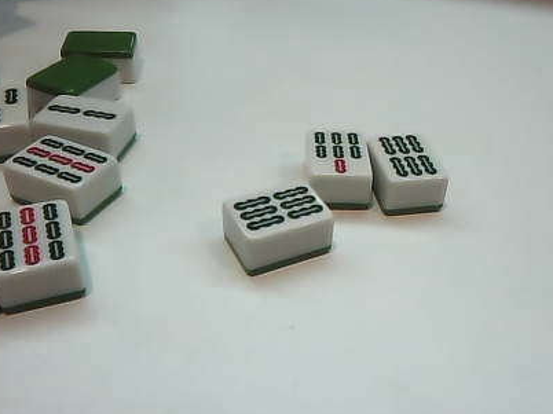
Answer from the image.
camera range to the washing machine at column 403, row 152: not in view
the surface at column 472, row 308 camera range: 26.9cm
the surface at column 301, row 226 depth estimate: 28.1cm
the loose tile at column 277, row 226 / the surface at column 196, row 385 distance: 7.8cm
